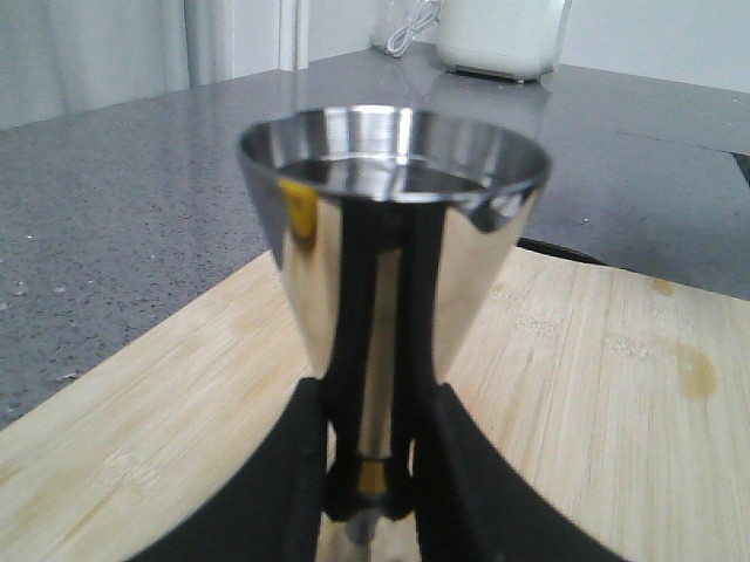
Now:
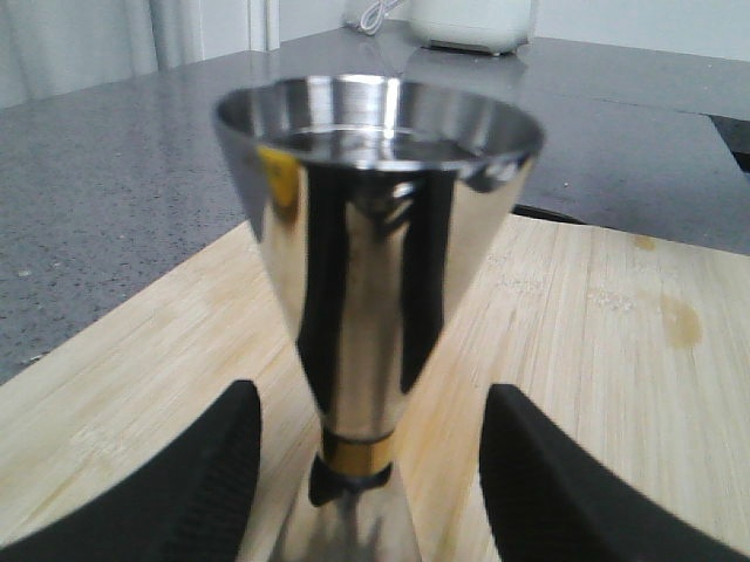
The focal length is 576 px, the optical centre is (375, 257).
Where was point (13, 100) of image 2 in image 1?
[51, 112]
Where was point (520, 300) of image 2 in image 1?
[538, 341]
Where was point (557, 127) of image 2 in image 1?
[578, 159]
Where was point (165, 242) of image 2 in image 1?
[194, 264]
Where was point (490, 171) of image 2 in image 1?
moved
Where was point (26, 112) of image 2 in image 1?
[63, 126]
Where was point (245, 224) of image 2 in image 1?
[269, 252]
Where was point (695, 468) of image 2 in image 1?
[704, 524]
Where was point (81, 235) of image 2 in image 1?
[114, 253]
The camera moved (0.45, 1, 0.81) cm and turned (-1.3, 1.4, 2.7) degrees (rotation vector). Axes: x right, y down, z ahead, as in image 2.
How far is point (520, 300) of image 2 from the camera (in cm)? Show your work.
In image 1: (538, 341)
Lens distortion: small
Corrected for the turn = (538, 341) rotated by (1.3, -1.4, -2.7) degrees = (526, 320)
Parallax in y = 320 - 300 = 20 px
Pixels from centre = 320 - 257 = 63 px
Depth = (focal length · move down - pixels from centre · move ahead) / parallax = (576 · 1 - 63 · 0.81) / 20 = (576 - 51.03) / 20 = 524.97 / 20 = 26.2 cm
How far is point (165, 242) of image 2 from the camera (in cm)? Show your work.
In image 1: (194, 264)
Lens distortion: small
Corrected for the turn = (194, 264) rotated by (1.3, -1.4, -2.7) degrees = (179, 260)
Parallax in y = 260 - 242 = 18 px
Pixels from centre = 260 - 257 = 3 px
Depth = (focal length · move down - pixels from centre · move ahead) / parallax = (576 · 1 - 3 · 0.81) / 18 = (576 - 2.43) / 18 = 573.57 / 18 = 31.9 cm
